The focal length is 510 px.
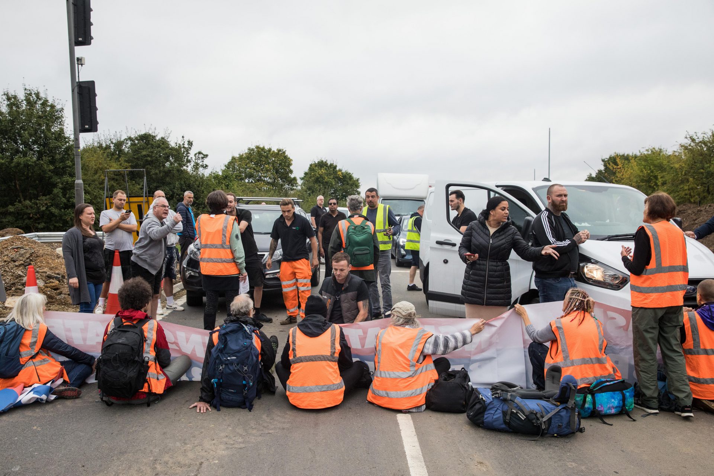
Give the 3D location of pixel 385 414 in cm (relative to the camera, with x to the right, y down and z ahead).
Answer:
(25, 156, 448)

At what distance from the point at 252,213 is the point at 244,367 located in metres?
6.31

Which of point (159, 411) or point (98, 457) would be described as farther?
point (159, 411)

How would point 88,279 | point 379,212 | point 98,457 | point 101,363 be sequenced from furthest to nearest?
point 379,212 > point 88,279 > point 101,363 > point 98,457

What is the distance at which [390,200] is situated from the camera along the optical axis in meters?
15.9

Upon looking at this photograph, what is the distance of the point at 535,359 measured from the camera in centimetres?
482

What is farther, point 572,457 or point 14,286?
point 14,286

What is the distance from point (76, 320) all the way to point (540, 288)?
501 cm

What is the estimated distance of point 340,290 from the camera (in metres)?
5.80

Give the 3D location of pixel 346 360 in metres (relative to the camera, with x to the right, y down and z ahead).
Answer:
(-0.10, 1.15, 4.75)

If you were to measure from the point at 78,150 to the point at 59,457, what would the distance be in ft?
22.1

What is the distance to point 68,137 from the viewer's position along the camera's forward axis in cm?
2222

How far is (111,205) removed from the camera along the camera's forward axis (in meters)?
18.1

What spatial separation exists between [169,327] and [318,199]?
873cm

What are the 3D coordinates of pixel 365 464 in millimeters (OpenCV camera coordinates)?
(61, 1590, 3557)

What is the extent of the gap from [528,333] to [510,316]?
309 millimetres

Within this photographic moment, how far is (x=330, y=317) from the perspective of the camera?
5805mm

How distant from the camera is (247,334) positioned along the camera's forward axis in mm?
4652

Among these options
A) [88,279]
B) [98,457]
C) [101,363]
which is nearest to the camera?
[98,457]

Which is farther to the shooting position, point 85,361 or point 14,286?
point 14,286

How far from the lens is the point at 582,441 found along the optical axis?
3.94 meters

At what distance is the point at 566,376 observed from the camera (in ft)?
14.3

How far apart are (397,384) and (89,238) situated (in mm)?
4532
